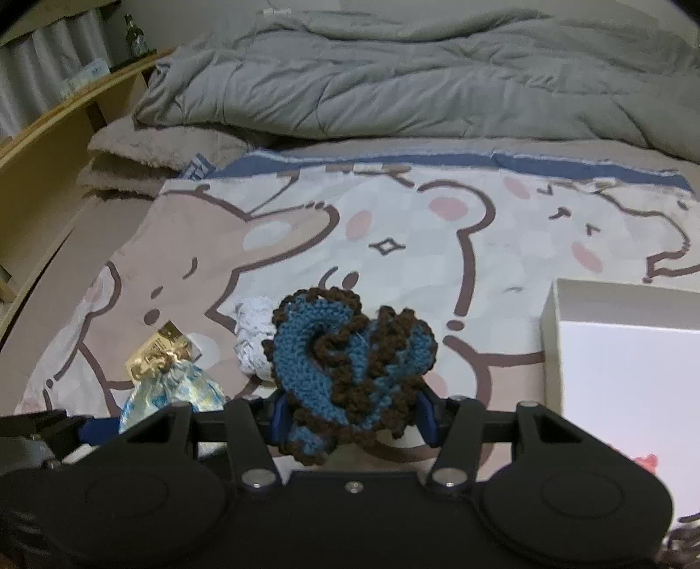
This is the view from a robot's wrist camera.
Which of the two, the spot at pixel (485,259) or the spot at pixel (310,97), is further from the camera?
the spot at pixel (310,97)
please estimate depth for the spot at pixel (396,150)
0.50 m
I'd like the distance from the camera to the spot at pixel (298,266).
0.34 m
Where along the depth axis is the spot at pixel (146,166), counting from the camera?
0.54 m
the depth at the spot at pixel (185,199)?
0.45 m
